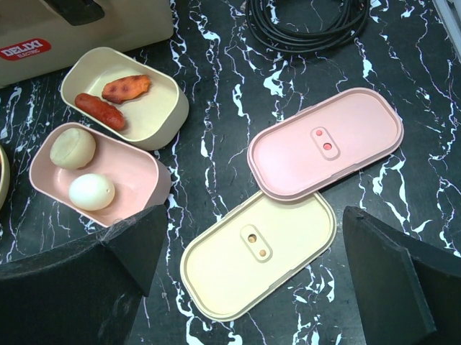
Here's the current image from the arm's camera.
est. distance the pink lid at (343, 133) to the egg at (93, 188):
31.4 centimeters
camera depth of the pink lid:
38.1 centimeters
camera-to-egg at (93, 188) distance:
38.1 centimeters
